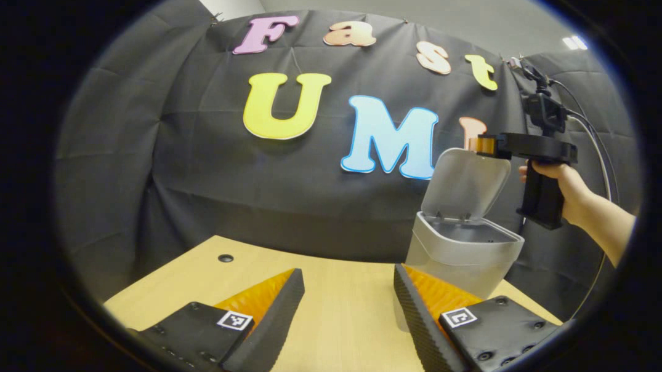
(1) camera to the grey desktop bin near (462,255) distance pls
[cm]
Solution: around 26.2 cm
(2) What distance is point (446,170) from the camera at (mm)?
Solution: around 383 mm
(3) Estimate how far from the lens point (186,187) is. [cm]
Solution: around 72.1 cm
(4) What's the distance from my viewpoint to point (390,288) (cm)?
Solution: around 55.0 cm
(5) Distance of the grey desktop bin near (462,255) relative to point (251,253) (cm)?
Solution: around 70.6 cm
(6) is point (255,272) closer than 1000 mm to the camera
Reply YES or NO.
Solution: YES
